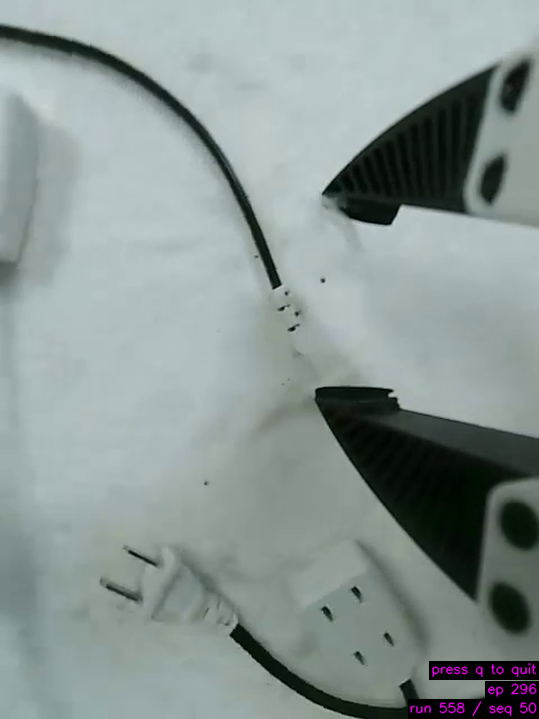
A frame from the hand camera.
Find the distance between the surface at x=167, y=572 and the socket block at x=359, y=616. 78 mm
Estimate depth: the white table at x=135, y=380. 176 mm
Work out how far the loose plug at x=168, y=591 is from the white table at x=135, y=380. 76 mm
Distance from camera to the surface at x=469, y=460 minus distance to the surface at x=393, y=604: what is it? -115 mm
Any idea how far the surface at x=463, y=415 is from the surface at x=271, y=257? 90 mm
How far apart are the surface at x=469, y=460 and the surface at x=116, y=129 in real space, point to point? 143 mm
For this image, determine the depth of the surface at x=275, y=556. 192 mm
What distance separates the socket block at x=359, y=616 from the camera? 199 mm
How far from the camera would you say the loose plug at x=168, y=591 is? 182 mm
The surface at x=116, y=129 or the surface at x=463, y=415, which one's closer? the surface at x=116, y=129
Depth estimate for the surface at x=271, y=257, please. 171 mm
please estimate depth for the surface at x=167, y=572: 180 mm
